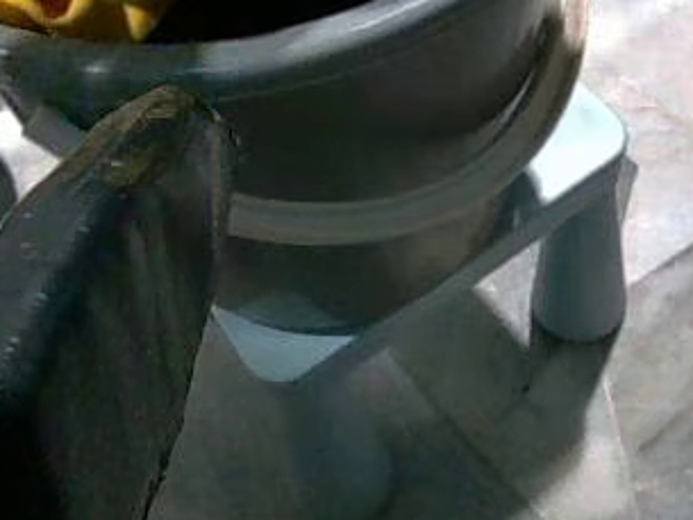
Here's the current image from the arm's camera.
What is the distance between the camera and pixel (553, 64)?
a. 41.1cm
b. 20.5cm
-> a
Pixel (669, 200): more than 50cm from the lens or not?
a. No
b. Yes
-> b
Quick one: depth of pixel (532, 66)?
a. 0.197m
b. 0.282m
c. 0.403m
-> c
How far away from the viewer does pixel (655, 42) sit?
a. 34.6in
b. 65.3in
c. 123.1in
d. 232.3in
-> a
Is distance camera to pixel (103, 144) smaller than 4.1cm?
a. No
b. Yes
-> a
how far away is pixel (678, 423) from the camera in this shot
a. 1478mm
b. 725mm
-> b
